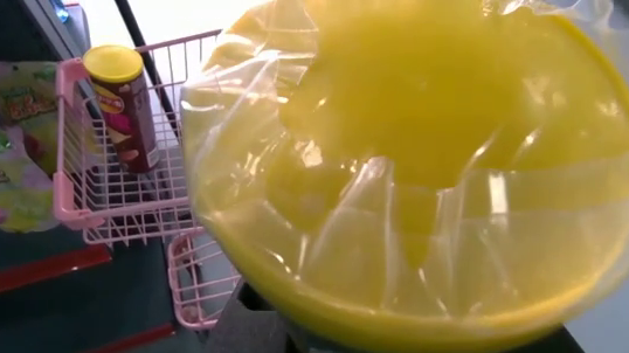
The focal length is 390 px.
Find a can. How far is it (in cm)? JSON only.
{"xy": [112, 62], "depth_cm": 50.7}
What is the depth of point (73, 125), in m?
0.601
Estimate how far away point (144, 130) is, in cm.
59.6
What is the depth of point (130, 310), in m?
1.034
